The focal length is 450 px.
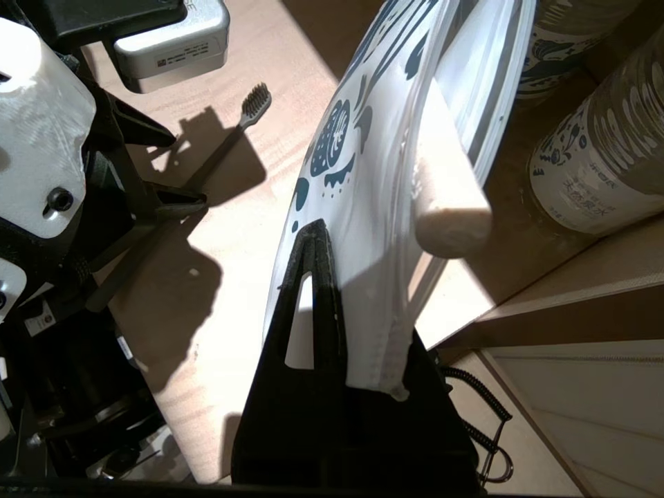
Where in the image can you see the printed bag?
(375, 139)

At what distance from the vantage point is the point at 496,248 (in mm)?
285

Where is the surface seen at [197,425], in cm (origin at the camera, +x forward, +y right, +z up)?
(24.8, -7.6, -10.0)

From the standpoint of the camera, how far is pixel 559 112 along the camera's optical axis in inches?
12.10

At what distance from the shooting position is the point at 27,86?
3.24 inches

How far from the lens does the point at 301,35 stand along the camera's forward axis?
1.027ft

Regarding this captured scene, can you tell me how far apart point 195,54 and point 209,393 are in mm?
180

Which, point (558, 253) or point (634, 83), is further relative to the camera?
point (558, 253)

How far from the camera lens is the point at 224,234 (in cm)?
27.7

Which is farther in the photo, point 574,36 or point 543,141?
point 543,141

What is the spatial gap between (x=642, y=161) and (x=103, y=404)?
2.620ft

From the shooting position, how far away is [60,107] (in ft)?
0.30

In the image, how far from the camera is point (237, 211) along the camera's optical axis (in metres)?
0.28

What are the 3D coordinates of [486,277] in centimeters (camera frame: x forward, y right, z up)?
(28.0, 9.3, -1.7)

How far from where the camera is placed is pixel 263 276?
10.69 inches

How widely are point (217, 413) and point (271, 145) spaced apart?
17.0 centimetres

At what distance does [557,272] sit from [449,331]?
7.0 cm

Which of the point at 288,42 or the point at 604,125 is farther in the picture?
the point at 288,42
